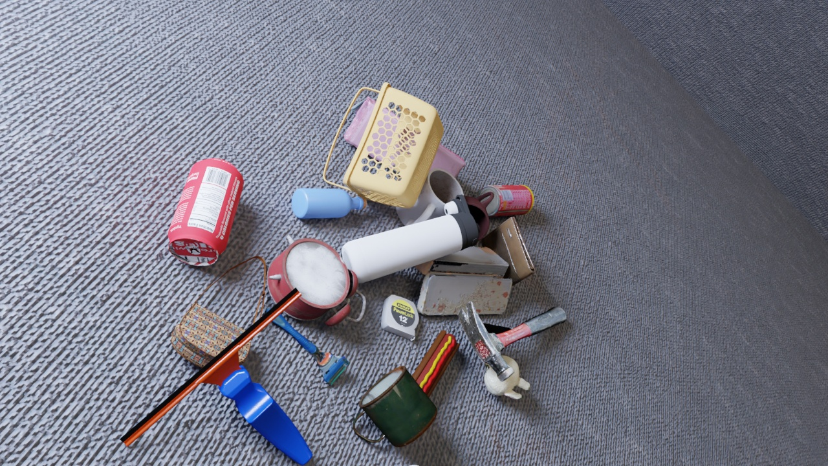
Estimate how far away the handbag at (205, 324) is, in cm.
79.3
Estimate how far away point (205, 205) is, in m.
0.772
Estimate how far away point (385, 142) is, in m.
0.952
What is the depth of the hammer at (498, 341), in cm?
110.2
